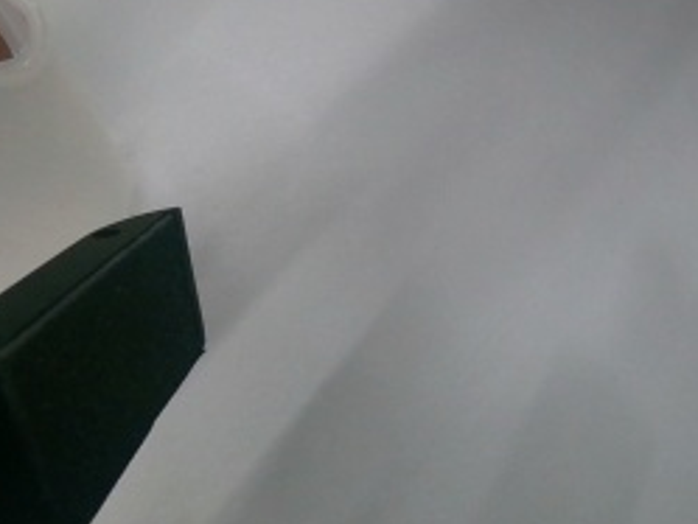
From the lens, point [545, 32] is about 168mm away.
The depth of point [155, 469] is 131mm.
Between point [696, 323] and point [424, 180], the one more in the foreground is point [696, 323].
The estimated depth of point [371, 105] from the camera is 166mm.
